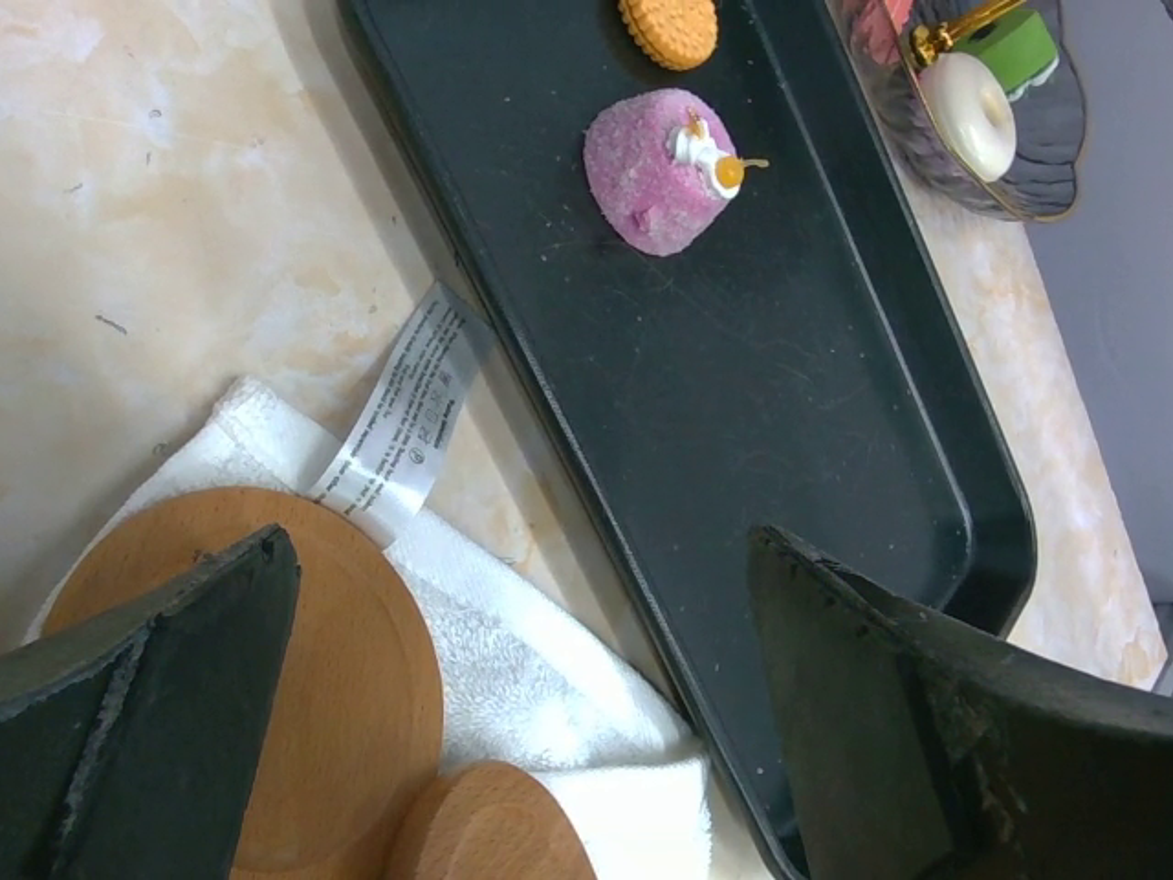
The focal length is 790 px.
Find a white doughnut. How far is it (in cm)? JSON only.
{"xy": [966, 99], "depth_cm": 38.9}
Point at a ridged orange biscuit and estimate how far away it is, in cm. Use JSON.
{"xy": [680, 41], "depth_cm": 30.2}
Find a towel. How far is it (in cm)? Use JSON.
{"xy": [556, 714], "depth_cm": 22.0}
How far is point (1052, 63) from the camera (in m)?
0.433
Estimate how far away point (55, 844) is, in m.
0.072
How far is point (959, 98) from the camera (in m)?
0.388
